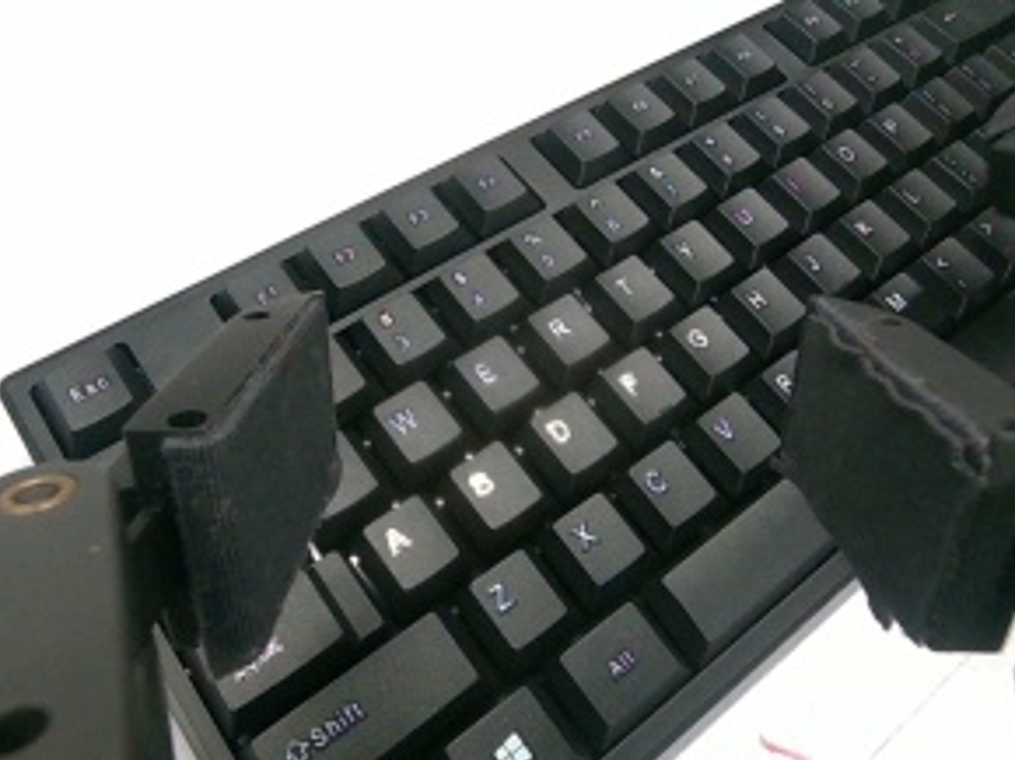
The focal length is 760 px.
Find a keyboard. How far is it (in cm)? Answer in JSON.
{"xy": [575, 562], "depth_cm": 13.8}
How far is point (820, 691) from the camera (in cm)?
15.0
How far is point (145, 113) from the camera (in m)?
0.201
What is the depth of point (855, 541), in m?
0.093
